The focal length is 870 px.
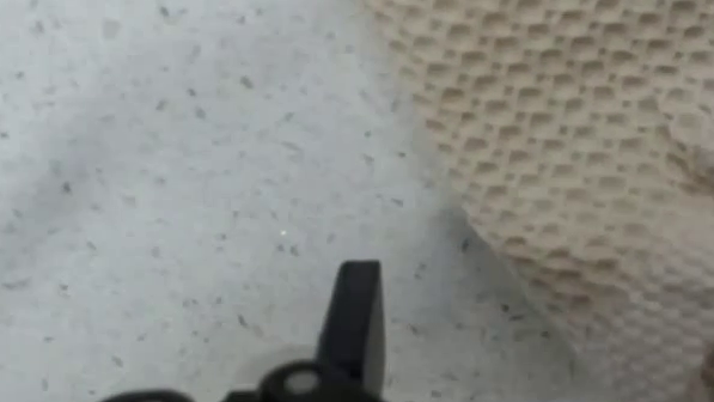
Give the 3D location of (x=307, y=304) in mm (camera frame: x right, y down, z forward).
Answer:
(-11, 24, 205)

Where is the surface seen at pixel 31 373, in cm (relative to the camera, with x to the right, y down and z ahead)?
(-8.3, 4.4, 23.6)

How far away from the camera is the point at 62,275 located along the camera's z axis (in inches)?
8.64

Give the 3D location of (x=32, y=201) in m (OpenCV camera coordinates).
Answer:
(-0.074, 0.000, 0.212)

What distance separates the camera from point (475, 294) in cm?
19.2

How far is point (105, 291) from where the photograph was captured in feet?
0.716

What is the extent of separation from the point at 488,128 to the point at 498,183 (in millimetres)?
11

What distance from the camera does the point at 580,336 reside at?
0.160 meters

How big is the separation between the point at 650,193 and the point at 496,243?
0.030 meters

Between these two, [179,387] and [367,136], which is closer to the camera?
[367,136]

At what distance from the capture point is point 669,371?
0.490 feet

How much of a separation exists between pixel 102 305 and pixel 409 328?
7.6cm

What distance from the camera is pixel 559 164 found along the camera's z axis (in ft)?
0.510

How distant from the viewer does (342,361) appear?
0.124 metres

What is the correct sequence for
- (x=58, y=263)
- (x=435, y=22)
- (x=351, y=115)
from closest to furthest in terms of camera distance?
(x=435, y=22) → (x=351, y=115) → (x=58, y=263)

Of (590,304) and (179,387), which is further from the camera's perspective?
(179,387)

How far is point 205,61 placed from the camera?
0.186 metres

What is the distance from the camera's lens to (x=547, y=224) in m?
0.157

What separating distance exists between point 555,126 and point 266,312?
0.088m

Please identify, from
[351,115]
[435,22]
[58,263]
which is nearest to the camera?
[435,22]

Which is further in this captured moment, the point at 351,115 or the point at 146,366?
the point at 146,366

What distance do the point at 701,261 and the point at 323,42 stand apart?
84 millimetres

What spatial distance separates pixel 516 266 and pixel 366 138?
43mm
